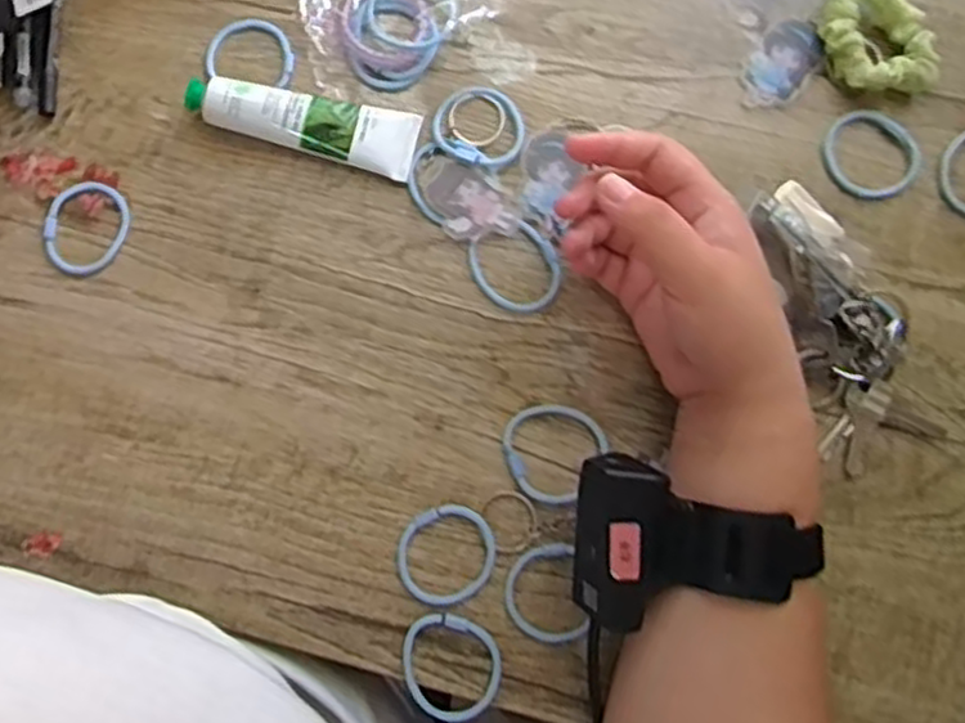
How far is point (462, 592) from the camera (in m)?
0.422
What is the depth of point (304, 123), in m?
0.446
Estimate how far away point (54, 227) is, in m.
0.459
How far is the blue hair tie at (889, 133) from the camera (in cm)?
45.2
